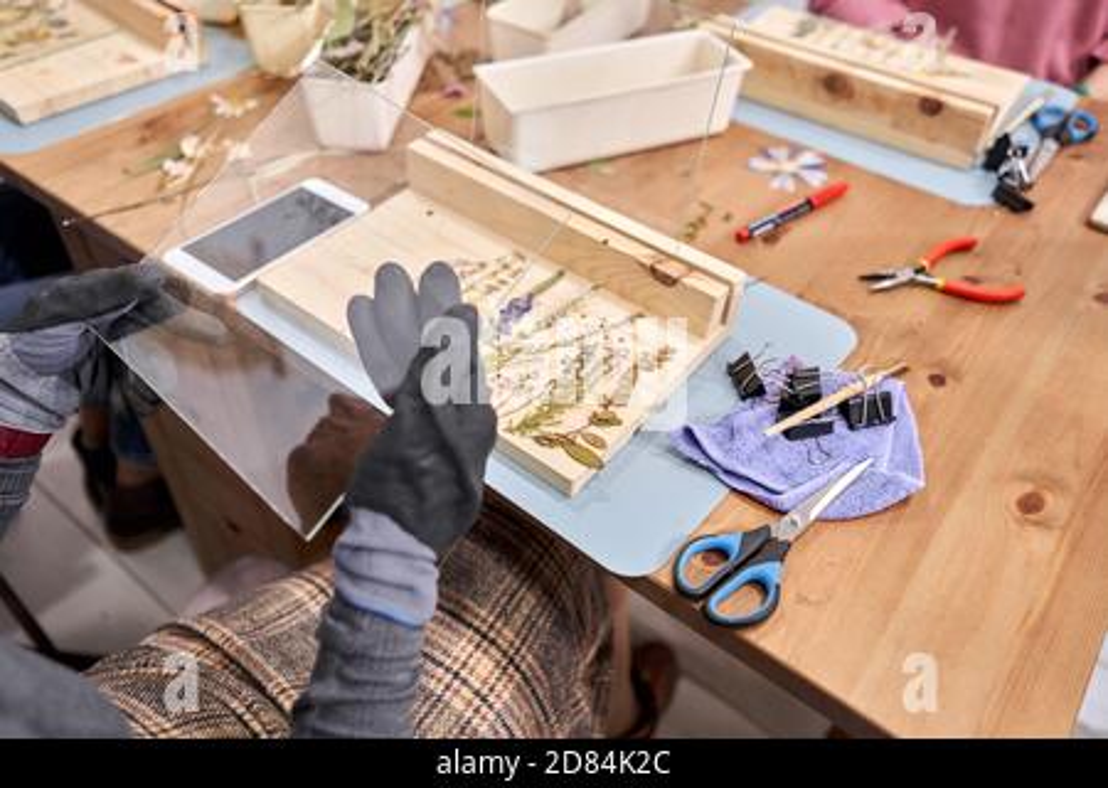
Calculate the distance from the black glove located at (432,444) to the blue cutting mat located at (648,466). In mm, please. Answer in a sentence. From the black glove located at (432,444) to the blue cutting mat located at (648,466) it is 181 mm.
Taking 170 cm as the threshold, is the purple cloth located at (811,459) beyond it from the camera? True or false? false
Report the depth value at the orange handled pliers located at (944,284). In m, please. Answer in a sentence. Relative to the camera, the orange handled pliers located at (944,284) sits at a depth of 0.981 m.
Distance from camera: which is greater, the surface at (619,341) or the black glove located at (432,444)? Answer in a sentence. Between the surface at (619,341) and the black glove located at (432,444), the object deeper in the scene is the surface at (619,341).
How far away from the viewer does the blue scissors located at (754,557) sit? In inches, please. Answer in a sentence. In camera coordinates, the blue scissors located at (754,557) has a depth of 30.6 in.
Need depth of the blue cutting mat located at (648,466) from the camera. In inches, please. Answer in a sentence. Relative to the camera, the blue cutting mat located at (648,466) sits at a depth of 33.1 in.
